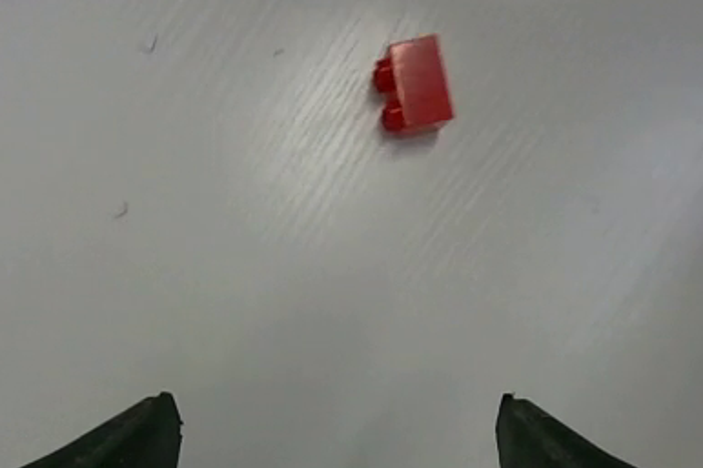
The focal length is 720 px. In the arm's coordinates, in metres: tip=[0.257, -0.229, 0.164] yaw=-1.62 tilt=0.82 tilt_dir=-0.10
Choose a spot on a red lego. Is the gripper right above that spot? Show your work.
Red lego: pixel (410, 77)
Going straight down, the gripper lands at: (328, 347)
Error right in the picture ≈ 0.032 m
Error up in the picture ≈ 0.105 m
Picture right, in the arm's axes = (cos(yaw), sin(yaw)) = (cos(-1.62), sin(-1.62)) = (-0.049, -0.999)
Picture up, in the arm's axes = (-sin(yaw), cos(yaw)) = (0.999, -0.049)
Move = error right × picture right + error up × picture up = 0.032 × (-0.049, -0.999) + 0.105 × (0.999, -0.049) = (0.103, -0.037) m
Target = tip + move = (0.257, -0.229) + (0.103, -0.037) = (0.360, -0.266) m
Distance to move = √(0.103² + (-0.037)²) = 0.109 m
Lined up (within 0.02 m)? 0.109 ≥ 0.02, so no
